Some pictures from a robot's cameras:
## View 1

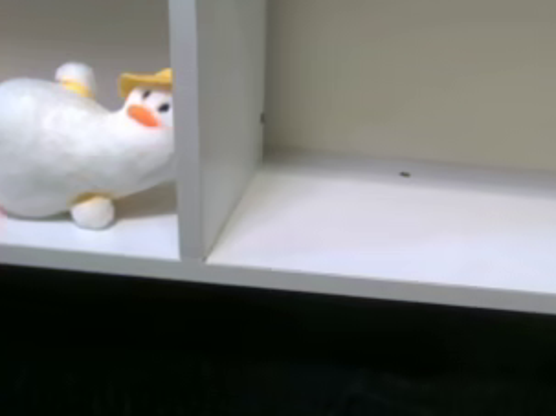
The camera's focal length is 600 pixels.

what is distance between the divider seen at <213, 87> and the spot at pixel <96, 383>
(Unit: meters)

0.188 m

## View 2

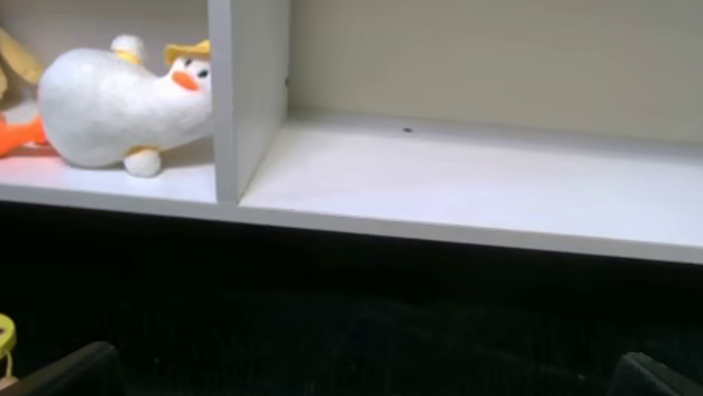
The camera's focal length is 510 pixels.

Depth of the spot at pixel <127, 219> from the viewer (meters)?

0.464 m

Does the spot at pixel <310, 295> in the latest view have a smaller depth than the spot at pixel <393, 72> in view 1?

Yep

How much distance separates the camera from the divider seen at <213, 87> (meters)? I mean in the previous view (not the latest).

0.319 m

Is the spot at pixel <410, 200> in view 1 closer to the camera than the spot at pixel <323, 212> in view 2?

Nope

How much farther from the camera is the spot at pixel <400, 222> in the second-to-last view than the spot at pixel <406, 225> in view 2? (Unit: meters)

0.060 m

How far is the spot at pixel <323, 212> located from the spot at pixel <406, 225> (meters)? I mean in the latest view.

0.051 m

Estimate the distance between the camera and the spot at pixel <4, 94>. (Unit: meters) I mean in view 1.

0.351 m

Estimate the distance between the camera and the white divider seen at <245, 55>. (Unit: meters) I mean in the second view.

0.308 m

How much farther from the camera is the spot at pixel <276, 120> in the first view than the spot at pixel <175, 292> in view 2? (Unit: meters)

0.100 m

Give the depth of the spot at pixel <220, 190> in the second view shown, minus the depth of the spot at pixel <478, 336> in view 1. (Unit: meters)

-0.091 m

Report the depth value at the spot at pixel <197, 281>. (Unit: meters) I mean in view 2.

0.390 m

